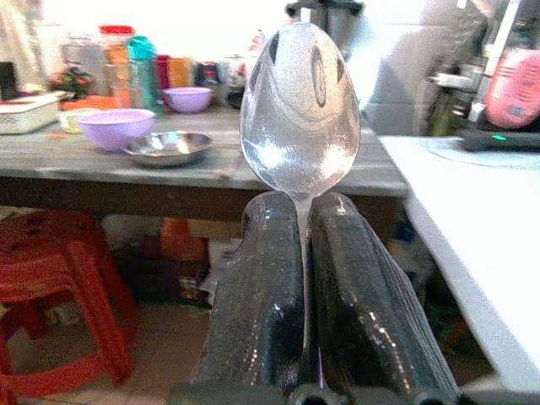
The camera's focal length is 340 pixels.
Query: Where in the image do you see the metal spoon, and how far from the camera (in inches)?
Result: <301, 114>, 4.5 inches
Query: Estimate the camera's range to the spot at <45, 15>. Report lengths in inches.
Result: 43.3
